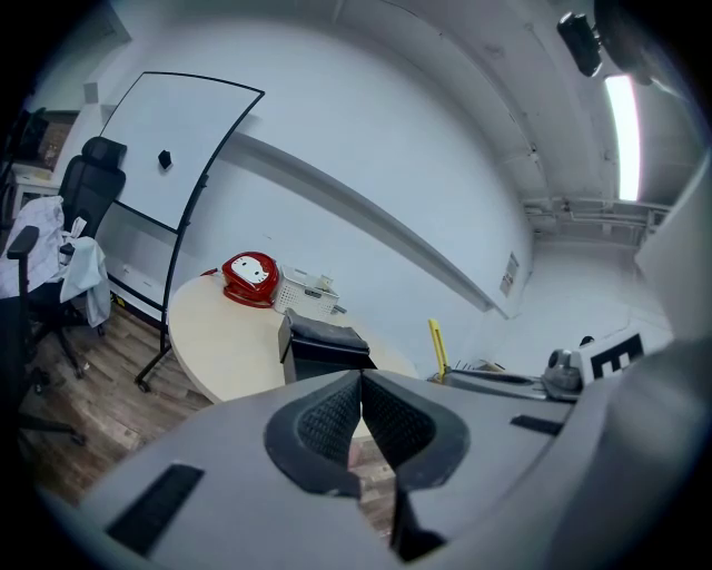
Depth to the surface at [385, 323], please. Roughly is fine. 141 cm
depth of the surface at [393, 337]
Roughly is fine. 148 cm
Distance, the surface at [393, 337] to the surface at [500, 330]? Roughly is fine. 228 cm
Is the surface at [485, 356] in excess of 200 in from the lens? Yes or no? No
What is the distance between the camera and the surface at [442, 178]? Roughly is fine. 115 cm
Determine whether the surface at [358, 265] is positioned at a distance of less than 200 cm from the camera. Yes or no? Yes
